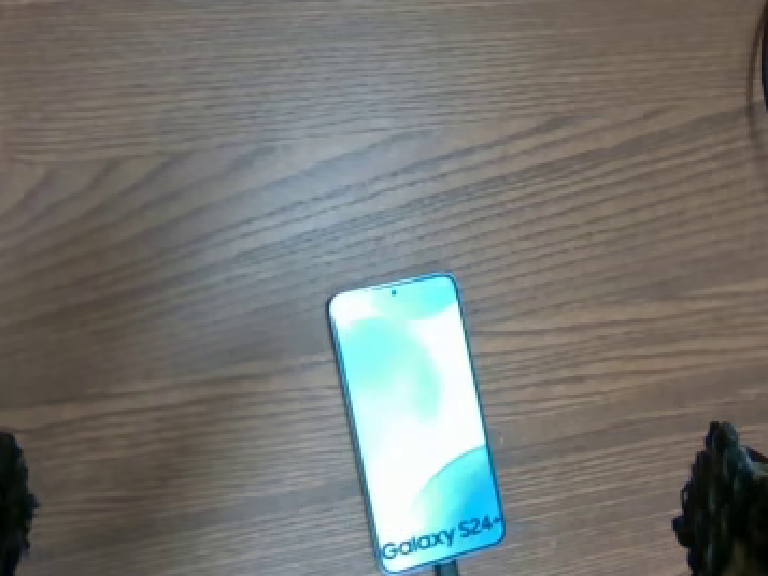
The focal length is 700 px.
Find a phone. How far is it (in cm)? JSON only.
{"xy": [418, 426], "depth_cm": 39.1}
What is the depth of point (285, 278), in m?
0.39
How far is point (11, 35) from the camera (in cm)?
37.2
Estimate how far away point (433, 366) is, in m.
0.40
